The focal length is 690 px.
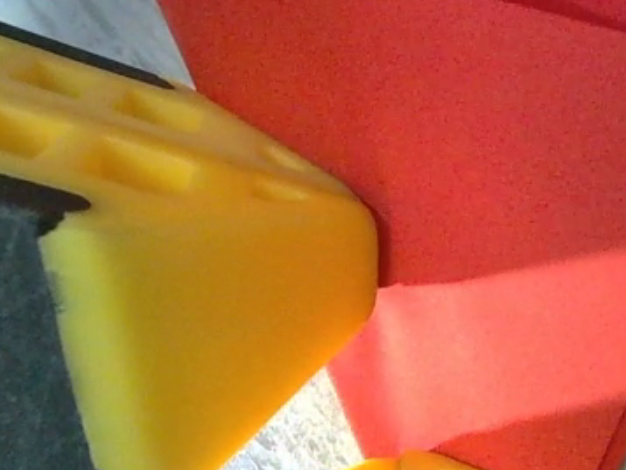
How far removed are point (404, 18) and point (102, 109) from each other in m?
0.04

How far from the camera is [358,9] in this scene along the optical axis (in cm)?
7.6

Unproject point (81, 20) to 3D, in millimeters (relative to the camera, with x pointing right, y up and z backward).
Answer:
(-41, 39, -128)

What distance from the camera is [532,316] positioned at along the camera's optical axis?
7.0cm

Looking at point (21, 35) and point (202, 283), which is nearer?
point (202, 283)

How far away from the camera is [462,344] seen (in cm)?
7.8

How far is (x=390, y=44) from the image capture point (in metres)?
0.07

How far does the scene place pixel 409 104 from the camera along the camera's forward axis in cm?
7.4

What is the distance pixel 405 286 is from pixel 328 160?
18 mm

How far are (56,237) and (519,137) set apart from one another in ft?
0.14

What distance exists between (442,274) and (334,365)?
2.8 centimetres

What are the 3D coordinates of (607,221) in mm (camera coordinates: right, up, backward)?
(27, 1, -61)

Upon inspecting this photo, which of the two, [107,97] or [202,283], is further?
[107,97]

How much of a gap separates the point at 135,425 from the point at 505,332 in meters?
0.04

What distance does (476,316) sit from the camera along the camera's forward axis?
76 mm

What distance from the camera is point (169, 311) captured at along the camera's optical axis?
63mm

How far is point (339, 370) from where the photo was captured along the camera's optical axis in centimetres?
9.8

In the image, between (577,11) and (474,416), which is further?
(474,416)

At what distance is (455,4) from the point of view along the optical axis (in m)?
0.07

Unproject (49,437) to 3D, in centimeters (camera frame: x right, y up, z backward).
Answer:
(-2.3, -1.8, -6.4)

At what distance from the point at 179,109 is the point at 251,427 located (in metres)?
0.04
